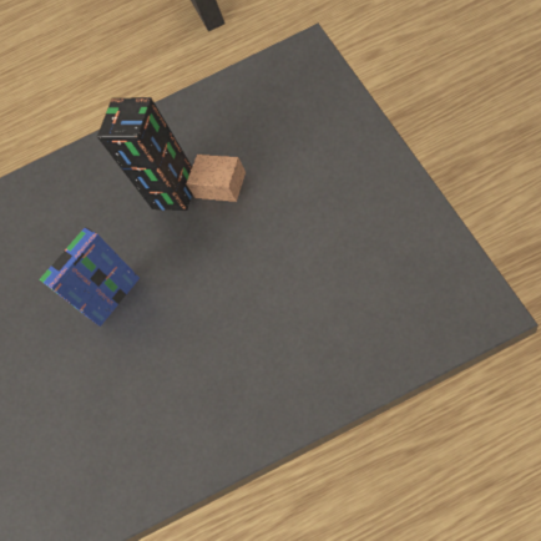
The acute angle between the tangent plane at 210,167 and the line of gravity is 90 deg.
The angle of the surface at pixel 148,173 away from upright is 0 deg.
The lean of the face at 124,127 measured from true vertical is 90 deg.
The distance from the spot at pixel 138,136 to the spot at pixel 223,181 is 15 cm.
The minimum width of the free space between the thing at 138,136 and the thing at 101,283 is 10 cm.
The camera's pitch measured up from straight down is 30 deg.
